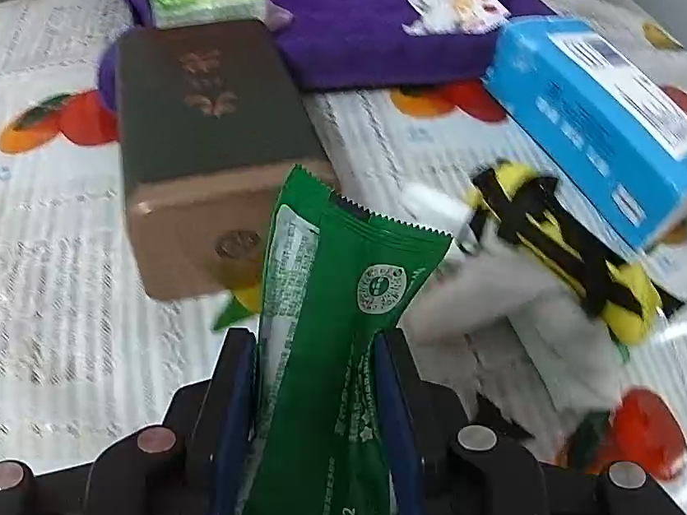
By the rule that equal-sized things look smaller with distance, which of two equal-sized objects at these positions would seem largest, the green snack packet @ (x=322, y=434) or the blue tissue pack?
the green snack packet

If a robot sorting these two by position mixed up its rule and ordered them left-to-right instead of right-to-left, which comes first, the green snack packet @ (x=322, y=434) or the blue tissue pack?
the green snack packet

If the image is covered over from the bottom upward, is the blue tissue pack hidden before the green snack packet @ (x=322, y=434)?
no

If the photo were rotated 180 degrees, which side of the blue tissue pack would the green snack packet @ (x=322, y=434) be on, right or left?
right

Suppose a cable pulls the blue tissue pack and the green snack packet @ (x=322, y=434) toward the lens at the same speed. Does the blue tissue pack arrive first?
no

